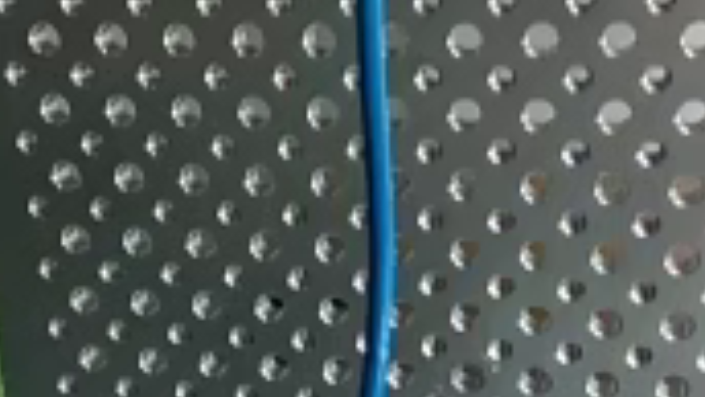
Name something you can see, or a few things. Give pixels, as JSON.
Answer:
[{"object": "thin blue cable", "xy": [379, 124]}]

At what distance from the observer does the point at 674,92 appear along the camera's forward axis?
0.327m

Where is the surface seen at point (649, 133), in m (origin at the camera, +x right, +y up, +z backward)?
(0.079, 0.017, -0.332)

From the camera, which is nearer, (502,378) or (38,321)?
(502,378)

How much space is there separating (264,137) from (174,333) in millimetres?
73

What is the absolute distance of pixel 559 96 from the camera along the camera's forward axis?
334mm

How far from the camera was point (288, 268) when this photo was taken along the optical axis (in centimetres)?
36.6

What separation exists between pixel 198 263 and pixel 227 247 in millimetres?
11

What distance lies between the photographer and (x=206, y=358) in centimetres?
38.4

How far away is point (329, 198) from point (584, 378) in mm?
91

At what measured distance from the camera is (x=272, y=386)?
1.248ft

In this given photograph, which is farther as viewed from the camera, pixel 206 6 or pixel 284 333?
pixel 284 333

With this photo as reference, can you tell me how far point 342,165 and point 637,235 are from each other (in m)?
0.085

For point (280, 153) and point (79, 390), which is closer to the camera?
point (280, 153)

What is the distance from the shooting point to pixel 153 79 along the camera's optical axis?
358 millimetres

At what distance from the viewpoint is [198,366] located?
38.4 centimetres

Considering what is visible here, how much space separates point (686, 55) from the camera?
324 mm

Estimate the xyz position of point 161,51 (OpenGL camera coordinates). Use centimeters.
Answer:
(-5.3, 4.1, -35.3)
